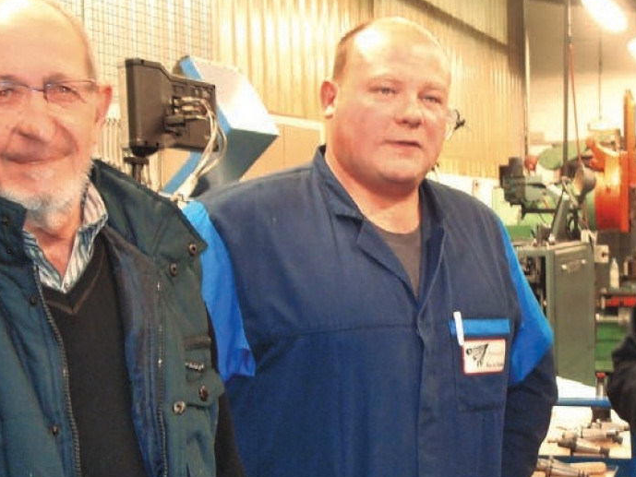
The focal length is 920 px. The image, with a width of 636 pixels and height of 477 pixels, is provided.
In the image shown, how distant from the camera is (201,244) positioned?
140cm

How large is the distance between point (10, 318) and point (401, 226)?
2.65 feet

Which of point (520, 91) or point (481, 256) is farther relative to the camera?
point (520, 91)

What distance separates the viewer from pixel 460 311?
1.70 m

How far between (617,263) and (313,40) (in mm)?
2993

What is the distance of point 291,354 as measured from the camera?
1605 millimetres

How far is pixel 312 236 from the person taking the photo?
5.50 ft

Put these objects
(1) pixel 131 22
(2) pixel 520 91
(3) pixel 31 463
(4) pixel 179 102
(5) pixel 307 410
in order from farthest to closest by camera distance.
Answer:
(2) pixel 520 91 > (1) pixel 131 22 > (4) pixel 179 102 > (5) pixel 307 410 > (3) pixel 31 463

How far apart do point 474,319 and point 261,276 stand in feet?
1.33

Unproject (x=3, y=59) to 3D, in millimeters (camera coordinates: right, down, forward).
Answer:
(-406, -234, 1263)

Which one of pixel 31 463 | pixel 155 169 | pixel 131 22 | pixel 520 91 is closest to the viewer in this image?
pixel 31 463

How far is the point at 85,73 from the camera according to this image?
1.33 m

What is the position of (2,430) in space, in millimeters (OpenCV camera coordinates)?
(-366, 225, 1140)

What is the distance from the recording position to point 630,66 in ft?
38.3

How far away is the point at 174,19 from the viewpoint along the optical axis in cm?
515

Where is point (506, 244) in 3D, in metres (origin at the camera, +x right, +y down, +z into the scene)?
(0.40, 0.01, 1.95)

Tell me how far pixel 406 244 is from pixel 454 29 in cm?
810

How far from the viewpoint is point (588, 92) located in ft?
38.9

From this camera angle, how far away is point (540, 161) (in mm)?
8086

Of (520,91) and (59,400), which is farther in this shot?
(520,91)

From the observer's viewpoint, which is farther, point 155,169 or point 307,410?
point 155,169

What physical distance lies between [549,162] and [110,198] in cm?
715

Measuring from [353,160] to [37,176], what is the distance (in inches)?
25.0
